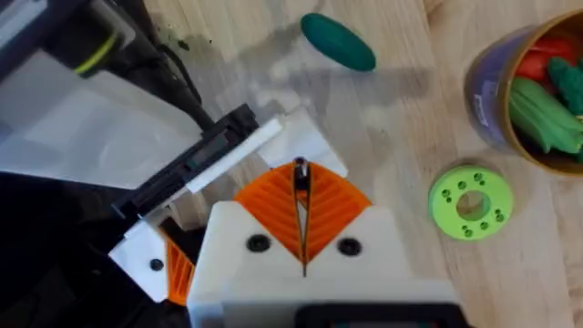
[INFO] approx. length of the dark green vegetable at (337, 41): 9.2cm
[INFO] nearer to lens (the lime-green disc at (470, 200) / the dark green vegetable at (337, 41)): The dark green vegetable
